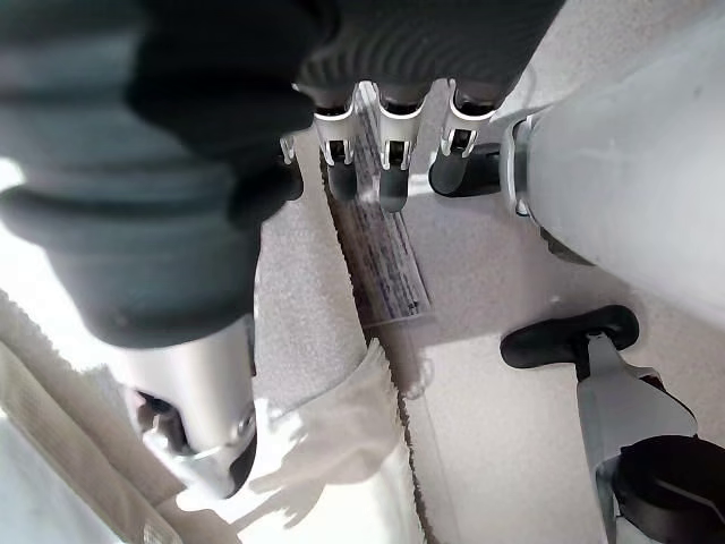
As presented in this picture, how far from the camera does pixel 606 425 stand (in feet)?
1.125

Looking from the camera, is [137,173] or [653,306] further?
[653,306]

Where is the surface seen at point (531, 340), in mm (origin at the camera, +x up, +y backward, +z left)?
(-86, -591, -308)

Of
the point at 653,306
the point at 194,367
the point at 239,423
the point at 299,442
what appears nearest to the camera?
the point at 194,367

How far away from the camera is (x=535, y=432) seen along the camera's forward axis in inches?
26.68

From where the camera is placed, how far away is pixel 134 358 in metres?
0.091

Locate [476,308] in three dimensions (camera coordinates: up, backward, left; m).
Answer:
(-0.035, -0.625, -0.229)

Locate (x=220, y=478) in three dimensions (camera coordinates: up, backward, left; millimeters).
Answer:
(-89, -168, 58)

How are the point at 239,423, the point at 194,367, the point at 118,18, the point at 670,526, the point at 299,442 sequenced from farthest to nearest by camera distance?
1. the point at 299,442
2. the point at 670,526
3. the point at 239,423
4. the point at 194,367
5. the point at 118,18

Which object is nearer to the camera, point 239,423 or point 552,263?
point 239,423

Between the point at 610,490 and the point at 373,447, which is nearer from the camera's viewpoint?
the point at 610,490

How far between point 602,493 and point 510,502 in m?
0.514

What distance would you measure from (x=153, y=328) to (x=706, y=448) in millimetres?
380

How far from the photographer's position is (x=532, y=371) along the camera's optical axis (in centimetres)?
64.6

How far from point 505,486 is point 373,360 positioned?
457mm

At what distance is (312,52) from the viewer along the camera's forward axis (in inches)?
2.95

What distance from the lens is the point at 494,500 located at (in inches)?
28.38

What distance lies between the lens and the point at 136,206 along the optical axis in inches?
2.62

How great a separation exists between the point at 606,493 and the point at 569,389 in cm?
40.7

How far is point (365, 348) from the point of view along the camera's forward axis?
1.614 feet

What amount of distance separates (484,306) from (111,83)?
0.637m

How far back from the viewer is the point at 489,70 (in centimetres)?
13.1

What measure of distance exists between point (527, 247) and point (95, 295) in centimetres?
62.9
